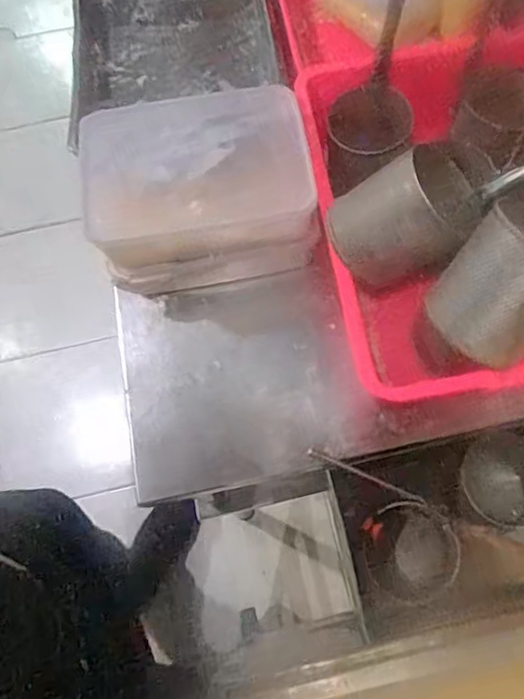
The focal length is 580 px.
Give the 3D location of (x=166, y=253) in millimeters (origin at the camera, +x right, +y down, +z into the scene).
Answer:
(-100, -102, 609)

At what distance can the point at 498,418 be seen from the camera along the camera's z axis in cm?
62.3

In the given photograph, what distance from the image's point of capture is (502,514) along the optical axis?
2.324 feet

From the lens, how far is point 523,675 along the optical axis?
27.69 inches

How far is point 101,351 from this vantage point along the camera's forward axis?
170.3 centimetres

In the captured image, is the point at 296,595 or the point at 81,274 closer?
the point at 296,595

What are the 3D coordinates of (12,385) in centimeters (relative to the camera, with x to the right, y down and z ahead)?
(-70.8, 9.7, 169.4)

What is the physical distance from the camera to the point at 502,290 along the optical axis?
46.3 cm

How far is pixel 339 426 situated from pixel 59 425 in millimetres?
1276

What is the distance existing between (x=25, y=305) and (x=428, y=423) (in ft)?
4.738

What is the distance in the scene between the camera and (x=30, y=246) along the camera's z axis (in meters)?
1.765

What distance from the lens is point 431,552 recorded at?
769 millimetres

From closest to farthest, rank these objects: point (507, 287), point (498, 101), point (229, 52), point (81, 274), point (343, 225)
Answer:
point (507, 287) → point (343, 225) → point (498, 101) → point (229, 52) → point (81, 274)

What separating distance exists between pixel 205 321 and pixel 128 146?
219 mm

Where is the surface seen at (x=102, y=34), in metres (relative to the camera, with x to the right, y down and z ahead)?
(-0.252, -0.497, 0.884)

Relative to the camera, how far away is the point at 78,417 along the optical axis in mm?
1728

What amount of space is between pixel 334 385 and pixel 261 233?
18.9 cm

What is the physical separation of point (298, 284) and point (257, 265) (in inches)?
2.24

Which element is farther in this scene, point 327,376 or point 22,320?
point 22,320

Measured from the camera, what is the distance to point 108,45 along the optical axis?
2.876ft

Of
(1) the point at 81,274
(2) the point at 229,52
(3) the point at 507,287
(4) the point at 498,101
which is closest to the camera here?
(3) the point at 507,287

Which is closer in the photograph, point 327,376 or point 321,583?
point 327,376

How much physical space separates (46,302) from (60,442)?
1.353ft
